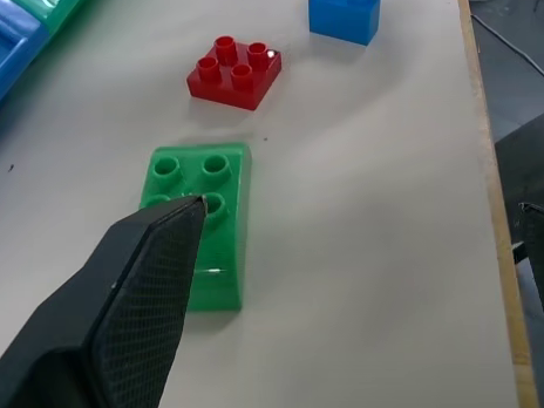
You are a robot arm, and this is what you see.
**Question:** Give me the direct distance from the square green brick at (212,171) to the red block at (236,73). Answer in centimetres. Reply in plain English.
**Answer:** The Euclidean distance from the square green brick at (212,171) to the red block at (236,73) measures 6.1 cm.

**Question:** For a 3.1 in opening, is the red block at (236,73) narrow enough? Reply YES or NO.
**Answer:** YES.

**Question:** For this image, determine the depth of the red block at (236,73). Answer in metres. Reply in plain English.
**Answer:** The estimated depth of the red block at (236,73) from the camera is 0.201 m.

